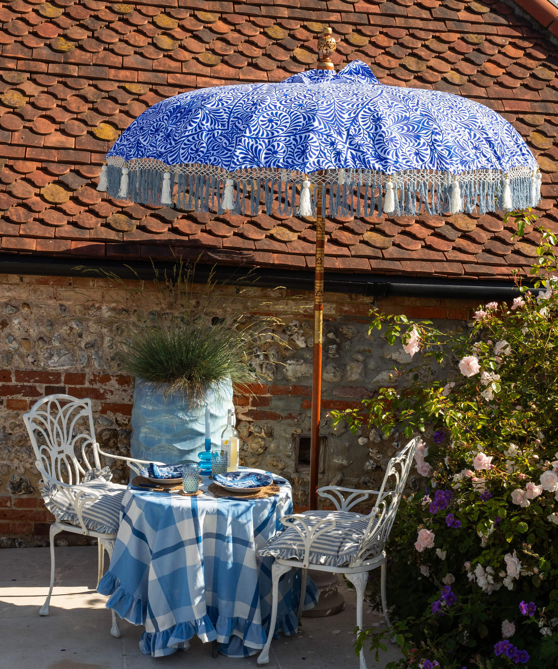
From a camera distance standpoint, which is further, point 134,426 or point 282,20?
point 282,20

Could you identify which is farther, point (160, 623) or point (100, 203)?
point (100, 203)

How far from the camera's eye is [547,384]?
143 inches

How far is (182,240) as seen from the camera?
16.7 feet

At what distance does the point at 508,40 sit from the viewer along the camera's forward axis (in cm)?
653

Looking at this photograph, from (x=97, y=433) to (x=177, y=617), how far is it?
6.01 ft

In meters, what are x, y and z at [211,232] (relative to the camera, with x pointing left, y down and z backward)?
(0.47, -0.71, -5.21)

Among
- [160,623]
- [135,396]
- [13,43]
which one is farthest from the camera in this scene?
[13,43]

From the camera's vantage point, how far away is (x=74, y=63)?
224 inches

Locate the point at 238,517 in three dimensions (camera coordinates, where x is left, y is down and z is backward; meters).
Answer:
(0.20, 0.89, -3.65)

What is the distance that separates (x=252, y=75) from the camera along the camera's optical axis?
5824mm

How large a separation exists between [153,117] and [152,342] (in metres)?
1.45

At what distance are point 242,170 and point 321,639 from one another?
244 cm

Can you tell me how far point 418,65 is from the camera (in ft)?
20.3

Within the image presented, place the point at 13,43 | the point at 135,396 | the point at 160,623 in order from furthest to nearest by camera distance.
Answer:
1. the point at 13,43
2. the point at 135,396
3. the point at 160,623

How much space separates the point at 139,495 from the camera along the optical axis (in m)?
3.69

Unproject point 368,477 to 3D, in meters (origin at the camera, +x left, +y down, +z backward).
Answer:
(-0.63, 1.01, -5.31)

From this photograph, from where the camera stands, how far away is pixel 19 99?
17.9 ft

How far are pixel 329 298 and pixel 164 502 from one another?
213cm

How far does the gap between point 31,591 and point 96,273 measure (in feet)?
6.51

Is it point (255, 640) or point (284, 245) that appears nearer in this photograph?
point (255, 640)

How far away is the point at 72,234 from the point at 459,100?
103 inches

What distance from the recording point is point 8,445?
16.4 feet
